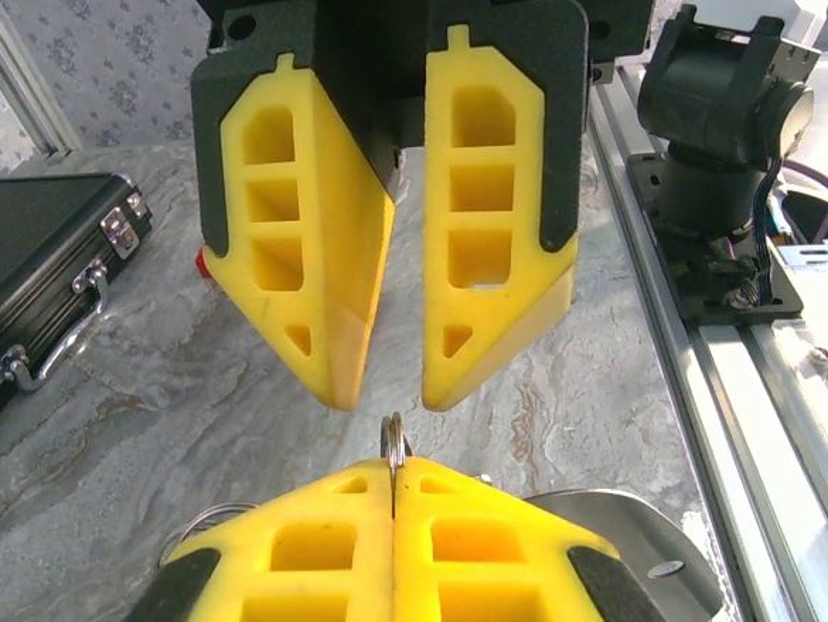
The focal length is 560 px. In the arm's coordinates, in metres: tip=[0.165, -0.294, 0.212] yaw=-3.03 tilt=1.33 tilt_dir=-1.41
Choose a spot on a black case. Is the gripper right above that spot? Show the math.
Black case: pixel (21, 252)
Where the gripper would land: below the image
Gap right in the image: about -0.305 m
Gap up in the image: about 0.286 m
Image right, in the arm's axes = (cos(yaw), sin(yaw)) = (cos(-3.03), sin(-3.03)) = (-0.994, -0.111)
Image up, in the arm's axes = (-sin(yaw), cos(yaw)) = (0.111, -0.994)
Move = gap right * image right + gap up * image up = -0.305 * (-0.994, -0.111) + 0.286 * (0.111, -0.994) = (0.335, -0.250) m
Target = tip + move = (0.165, -0.294) + (0.335, -0.250) = (0.500, -0.544) m
Distance to move = sqrt(0.335^2 + (-0.250)^2) = 0.418 m
Lined up (within 0.02 m)? 0.418 >= 0.02, so no
